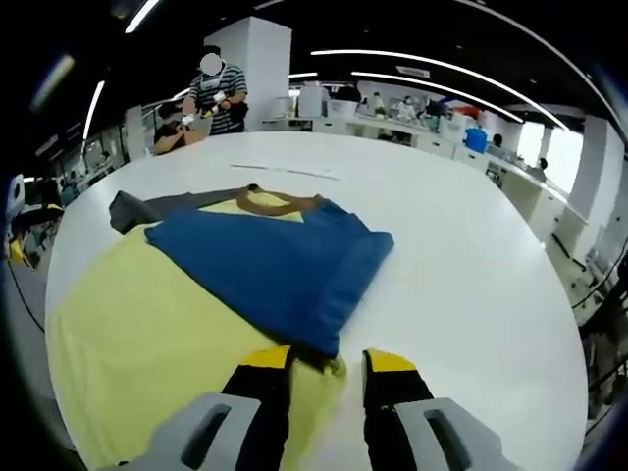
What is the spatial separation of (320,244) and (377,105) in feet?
19.349

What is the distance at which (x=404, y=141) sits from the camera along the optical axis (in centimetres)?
390.4

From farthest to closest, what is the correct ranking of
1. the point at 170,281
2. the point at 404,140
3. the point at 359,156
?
the point at 404,140 → the point at 359,156 → the point at 170,281

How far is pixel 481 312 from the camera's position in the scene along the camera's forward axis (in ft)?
0.458

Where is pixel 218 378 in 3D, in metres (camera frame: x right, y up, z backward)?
(-0.065, -0.077, -0.098)

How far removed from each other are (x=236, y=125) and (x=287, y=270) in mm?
1675

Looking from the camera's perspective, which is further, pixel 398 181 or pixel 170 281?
pixel 398 181

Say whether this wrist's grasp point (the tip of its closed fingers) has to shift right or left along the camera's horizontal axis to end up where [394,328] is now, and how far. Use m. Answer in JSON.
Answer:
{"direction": "right", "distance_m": 0.040}

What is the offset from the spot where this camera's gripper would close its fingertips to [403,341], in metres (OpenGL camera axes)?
(0.044, -0.008, 0.000)

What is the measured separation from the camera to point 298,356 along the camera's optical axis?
0.121 metres

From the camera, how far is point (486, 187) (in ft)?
1.511

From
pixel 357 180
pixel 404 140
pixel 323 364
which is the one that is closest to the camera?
pixel 323 364

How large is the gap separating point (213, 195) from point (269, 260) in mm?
218

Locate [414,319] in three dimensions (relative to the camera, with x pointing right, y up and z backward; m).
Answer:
(0.069, -0.052, -0.142)

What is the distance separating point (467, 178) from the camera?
501mm

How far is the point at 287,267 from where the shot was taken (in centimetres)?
17.5

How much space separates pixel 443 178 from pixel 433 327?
0.459m

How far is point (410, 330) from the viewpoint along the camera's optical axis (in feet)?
0.444

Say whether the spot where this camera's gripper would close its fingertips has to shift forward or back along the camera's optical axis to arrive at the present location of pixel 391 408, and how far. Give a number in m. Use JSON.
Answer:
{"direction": "back", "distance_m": 0.074}

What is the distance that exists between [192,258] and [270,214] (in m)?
0.111

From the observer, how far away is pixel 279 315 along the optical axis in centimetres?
13.8

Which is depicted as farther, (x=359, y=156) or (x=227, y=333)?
(x=359, y=156)

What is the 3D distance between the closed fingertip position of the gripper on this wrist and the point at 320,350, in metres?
0.018

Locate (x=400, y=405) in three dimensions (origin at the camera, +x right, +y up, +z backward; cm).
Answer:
(2.6, -5.3, -5.4)

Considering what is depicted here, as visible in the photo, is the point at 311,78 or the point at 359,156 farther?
the point at 311,78

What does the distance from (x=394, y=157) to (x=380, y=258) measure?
499 millimetres

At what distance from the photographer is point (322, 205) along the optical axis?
267mm
